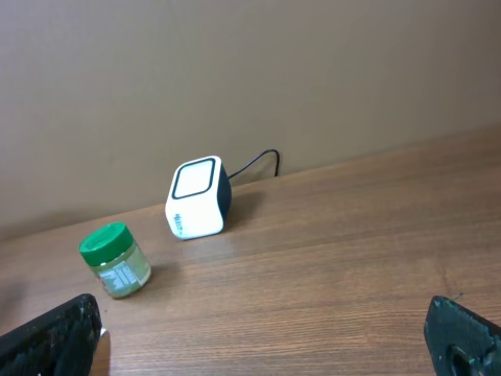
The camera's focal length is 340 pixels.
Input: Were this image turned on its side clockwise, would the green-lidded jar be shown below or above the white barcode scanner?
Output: above
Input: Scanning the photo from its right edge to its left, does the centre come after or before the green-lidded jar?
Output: before
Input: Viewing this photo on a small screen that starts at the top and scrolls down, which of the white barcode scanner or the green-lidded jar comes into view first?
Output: the white barcode scanner
